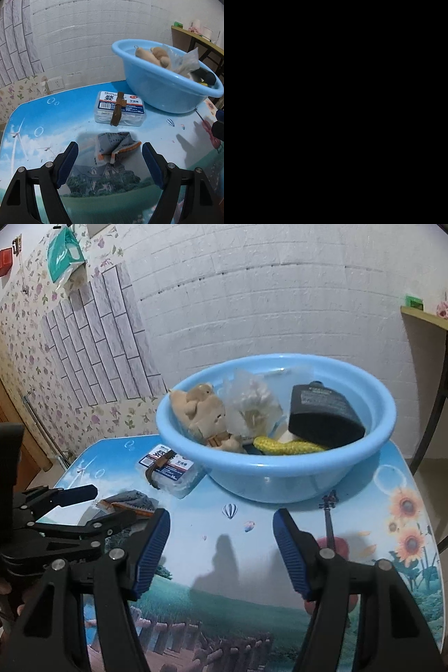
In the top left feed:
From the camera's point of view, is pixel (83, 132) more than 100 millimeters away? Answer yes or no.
Yes.
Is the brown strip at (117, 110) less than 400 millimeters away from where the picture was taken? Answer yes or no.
Yes.
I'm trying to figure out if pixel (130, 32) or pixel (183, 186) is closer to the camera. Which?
Pixel (183, 186).
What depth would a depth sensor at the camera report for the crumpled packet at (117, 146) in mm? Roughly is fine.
121 millimeters.
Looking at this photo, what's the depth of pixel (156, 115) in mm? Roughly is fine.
186 millimeters.
